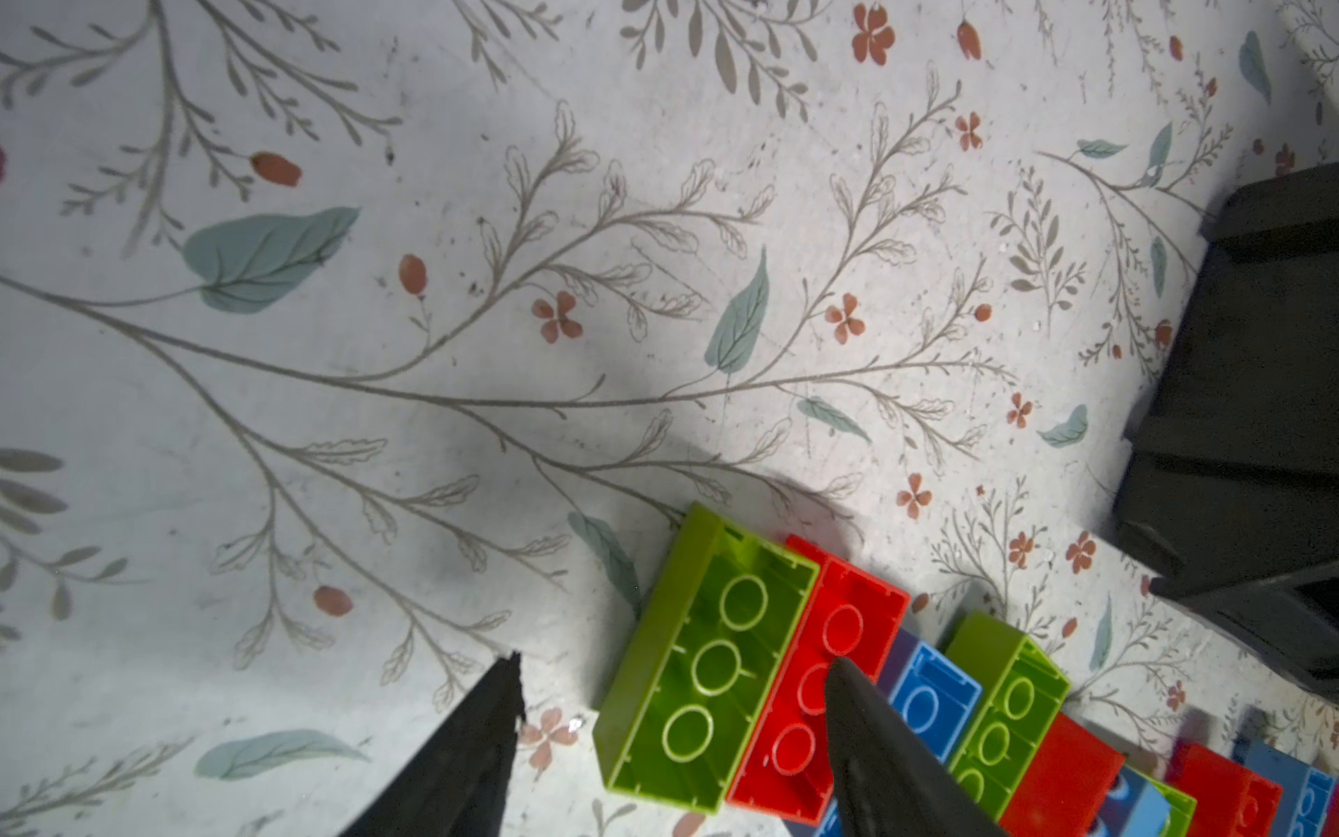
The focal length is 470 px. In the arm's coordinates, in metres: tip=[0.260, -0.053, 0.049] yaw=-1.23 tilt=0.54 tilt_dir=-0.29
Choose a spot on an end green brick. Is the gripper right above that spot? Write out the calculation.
End green brick: pixel (696, 667)
Where the gripper would land: (641, 636)
Gap right in the picture ≈ 0.014 m
Gap up in the picture ≈ -0.009 m
Picture right, in the arm's axes = (cos(yaw), sin(yaw)) = (cos(-1.23), sin(-1.23)) = (0.334, -0.942)
Picture up, in the arm's axes = (-sin(yaw), cos(yaw)) = (0.942, 0.334)
Move = gap right × picture right + gap up × picture up = 0.014 × (0.334, -0.942) + (-0.009) × (0.942, 0.334) = (-0.004, -0.016) m
New position = tip + move = (0.260, -0.053) + (-0.004, -0.016) = (0.256, -0.069) m
Distance to move = √((-0.004)² + (-0.016)²) = 0.016 m
Lined up (within 0.02 m)? 0.016 < 0.02, so yes
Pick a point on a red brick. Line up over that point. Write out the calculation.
Red brick: pixel (855, 615)
Where the gripper would land: (641, 636)
Gap right in the picture ≈ 0.058 m
Gap up in the picture ≈ -0.001 m
Picture right, in the arm's axes = (cos(yaw), sin(yaw)) = (cos(-1.23), sin(-1.23)) = (0.334, -0.942)
Picture up, in the arm's axes = (-sin(yaw), cos(yaw)) = (0.942, 0.334)
Move = gap right × picture right + gap up × picture up = 0.058 × (0.334, -0.942) + (-0.001) × (0.942, 0.334) = (0.018, -0.055) m
New position = tip + move = (0.260, -0.053) + (0.018, -0.055) = (0.278, -0.108) m
Distance to move = √(0.018² + (-0.055)²) = 0.058 m
Lined up before moving (within 0.02 m)? 0.058 ≥ 0.02, so no
